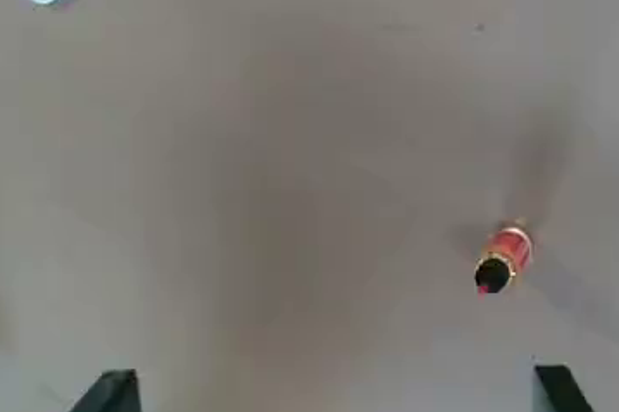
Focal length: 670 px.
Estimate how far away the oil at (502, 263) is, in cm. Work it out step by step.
Real span: about 3.3 cm
Endpoints: (484, 245), (516, 276)
Apparent span = sqrt((516 - 484)^2 + (276 - 245)^2) = 45 px
Distance = focal length * real span / apparent span = 670 * 3.3 / 45 = 49.1 cm
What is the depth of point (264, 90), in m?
0.624
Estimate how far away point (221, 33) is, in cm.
63.4
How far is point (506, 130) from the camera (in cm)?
55.1
